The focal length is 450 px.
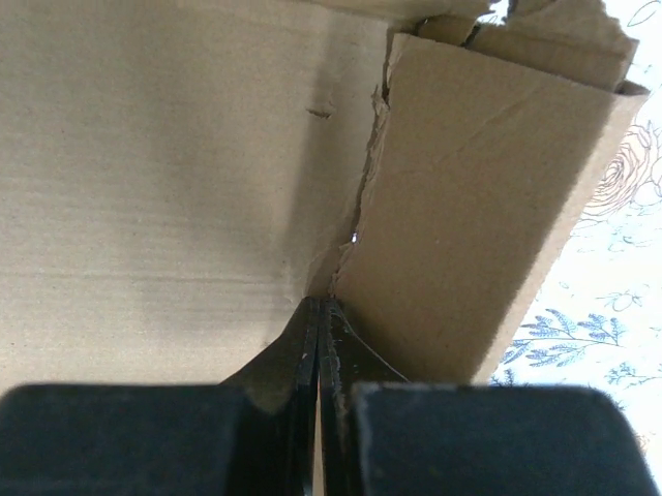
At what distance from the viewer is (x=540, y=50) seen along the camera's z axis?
0.085 metres

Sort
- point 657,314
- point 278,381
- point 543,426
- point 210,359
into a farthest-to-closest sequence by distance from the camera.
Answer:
point 657,314, point 210,359, point 278,381, point 543,426

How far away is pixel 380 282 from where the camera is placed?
0.415ft

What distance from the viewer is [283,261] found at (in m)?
0.143

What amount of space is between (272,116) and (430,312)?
0.213ft

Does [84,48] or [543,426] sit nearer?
[543,426]

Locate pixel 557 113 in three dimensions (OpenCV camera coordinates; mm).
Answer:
(41, -24, 82)

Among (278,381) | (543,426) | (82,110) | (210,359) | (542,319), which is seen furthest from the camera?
(542,319)

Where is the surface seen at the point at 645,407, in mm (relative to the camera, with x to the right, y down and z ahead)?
(196, 99, 278)

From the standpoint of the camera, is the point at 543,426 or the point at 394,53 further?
the point at 394,53

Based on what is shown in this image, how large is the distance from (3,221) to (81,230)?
1.9 centimetres

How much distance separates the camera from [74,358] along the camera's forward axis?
14.8 centimetres

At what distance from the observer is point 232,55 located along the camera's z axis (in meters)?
0.107

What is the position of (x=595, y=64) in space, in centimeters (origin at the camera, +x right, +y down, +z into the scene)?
(4.5, -3.1, 7.7)

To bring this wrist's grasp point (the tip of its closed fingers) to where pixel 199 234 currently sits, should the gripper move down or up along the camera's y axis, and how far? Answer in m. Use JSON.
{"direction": "up", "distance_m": 0.024}

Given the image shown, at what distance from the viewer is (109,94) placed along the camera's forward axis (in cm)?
10.4

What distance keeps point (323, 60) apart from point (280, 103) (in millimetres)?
15

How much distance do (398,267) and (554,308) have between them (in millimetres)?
129

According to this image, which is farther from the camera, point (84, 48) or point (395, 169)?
point (395, 169)

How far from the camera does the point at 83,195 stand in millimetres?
117

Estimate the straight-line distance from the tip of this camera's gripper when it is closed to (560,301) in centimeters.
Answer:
12.7

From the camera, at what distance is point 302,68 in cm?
11.4

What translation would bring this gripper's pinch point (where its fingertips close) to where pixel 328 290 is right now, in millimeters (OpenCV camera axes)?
(3, -6, 2)

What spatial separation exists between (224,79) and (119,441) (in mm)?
96

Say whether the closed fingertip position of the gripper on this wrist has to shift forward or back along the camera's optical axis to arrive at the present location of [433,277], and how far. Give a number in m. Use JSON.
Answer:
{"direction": "back", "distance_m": 0.040}

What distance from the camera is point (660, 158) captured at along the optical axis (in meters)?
0.184

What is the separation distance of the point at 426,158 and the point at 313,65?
0.038 m
